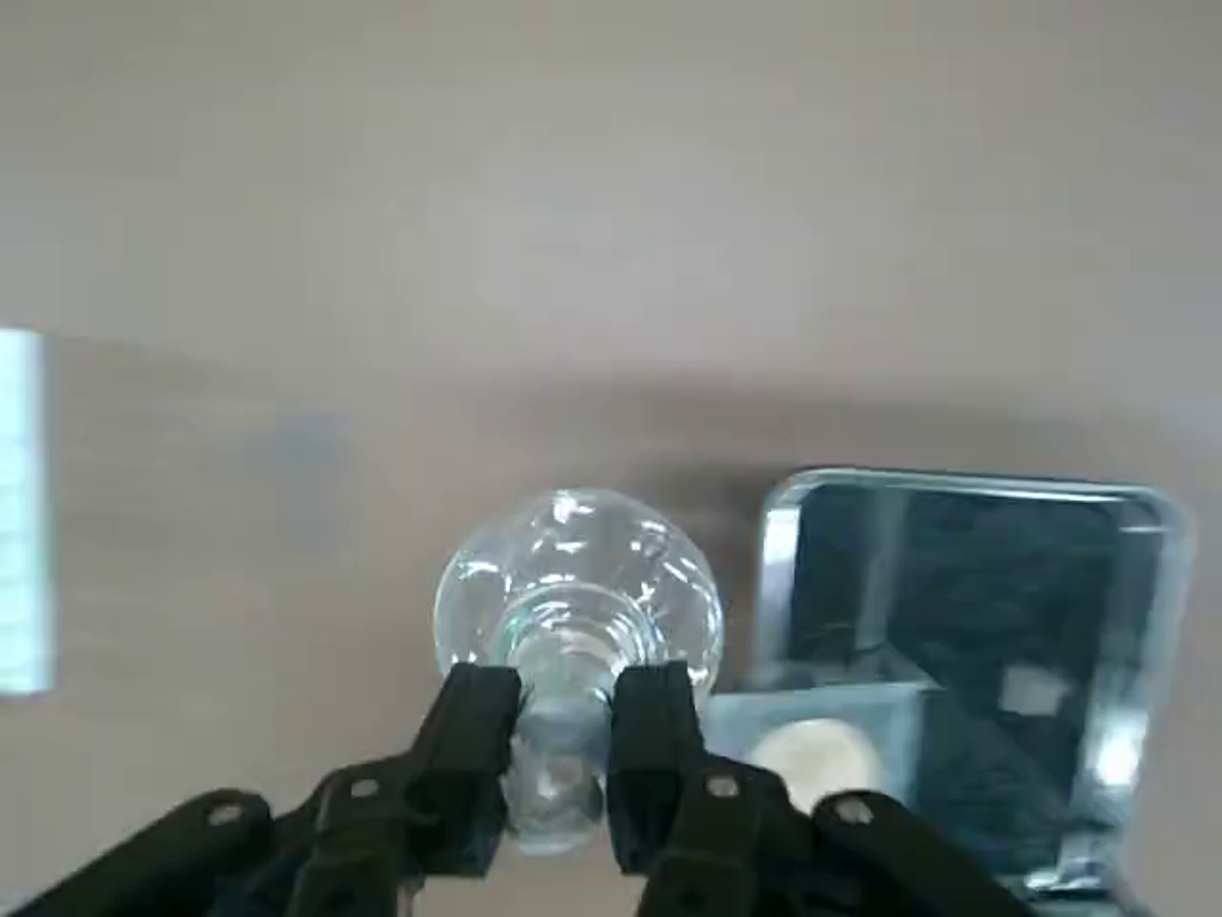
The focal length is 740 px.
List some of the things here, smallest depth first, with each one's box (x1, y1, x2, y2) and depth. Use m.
1. clear glass container: [706, 468, 1191, 917]; 0.397 m
2. white round object: [748, 718, 884, 814]; 0.403 m

